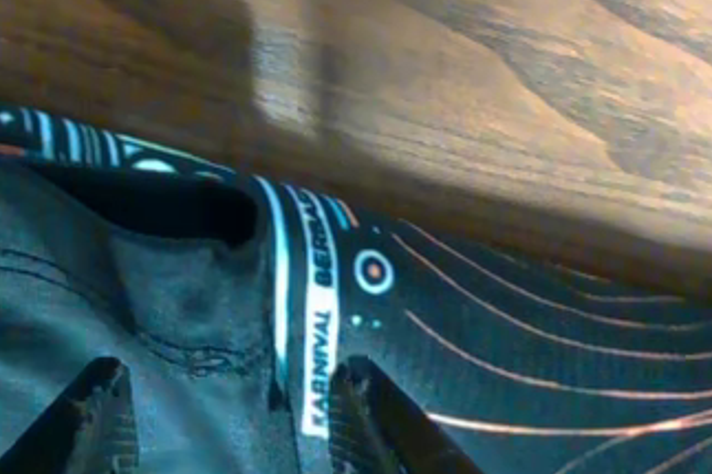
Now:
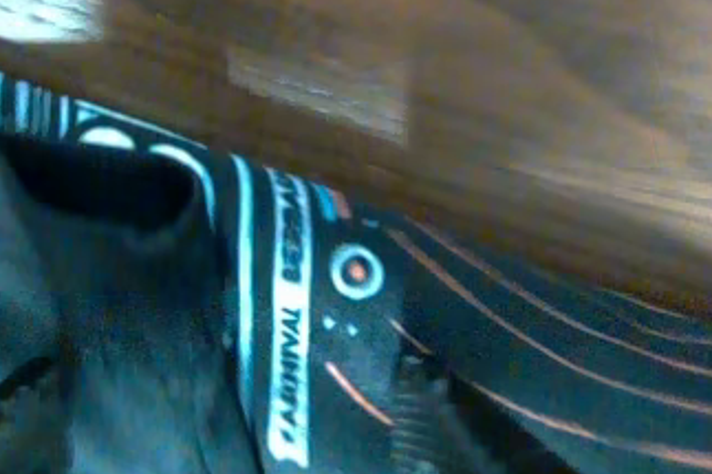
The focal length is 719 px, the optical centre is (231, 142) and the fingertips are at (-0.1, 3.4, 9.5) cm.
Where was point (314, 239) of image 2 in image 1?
[336, 246]
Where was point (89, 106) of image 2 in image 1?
[131, 140]
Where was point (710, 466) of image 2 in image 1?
[634, 397]
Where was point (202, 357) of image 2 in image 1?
[265, 353]
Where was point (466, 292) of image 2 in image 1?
[455, 281]
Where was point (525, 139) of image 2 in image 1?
[485, 143]
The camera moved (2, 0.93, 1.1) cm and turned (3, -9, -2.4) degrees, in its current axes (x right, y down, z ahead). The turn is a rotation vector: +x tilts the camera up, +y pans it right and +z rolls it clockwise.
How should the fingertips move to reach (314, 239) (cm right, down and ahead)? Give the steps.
Same point in image 1: (336, 246)
Lens distortion: small
Corrected for the turn = (336, 246) rotated by (-3, 9, 2.4) degrees = (451, 296)
Shift in x = 451 - 314 = 137 px
Pixels from centre = 451 - 231 = 220 px
Depth = (focal length * move right - pixels from centre * move ahead) / shift = (719 * 2 - 220 * 1.1) / 137 = (1438 - 242) / 137 = 1196 / 137 = 8.7 cm
Right of the camera = (x - centre x) * depth / focal length = (314 - 231) * 8.7 / 719 = 1.0 cm
Down from the camera = (y - centre y) * depth / focal length = (239 - 142) * 8.7 / 719 = 1.2 cm
Offset = (right, down, depth) - fingertips = (1.0, 1.2, 8.7) - (-0.1, 3.4, 9.5) = (1.1, -2.2, -0.8) cm
Between the fingers? no
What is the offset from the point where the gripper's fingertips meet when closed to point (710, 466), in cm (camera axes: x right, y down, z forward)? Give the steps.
Same point in image 1: (634, 397)
Lens distortion: small
Corrected for the turn = (634, 397) rotated by (-3, 9, 2.4) degrees = (796, 493)
Shift in x = 796 - 710 = 86 px
Pixels from centre = 796 - 231 = 565 px
Depth = (focal length * move right - pixels from centre * move ahead) / shift = (719 * 2 - 565 * 1.1) / 86 = (1438 - 621.5) / 86 = 816.5 / 86 = 9.5 cm
Right of the camera = (x - centre x) * depth / focal length = (710 - 231) * 9.5 / 719 = 6.3 cm
Down from the camera = (y - centre y) * depth / focal length = (466 - 142) * 9.5 / 719 = 4.3 cm
Offset = (right, down, depth) - fingertips = (6.3, 4.3, 9.5) - (-0.1, 3.4, 9.5) = (6.4, 0.9, 0.0) cm
Between the fingers? no
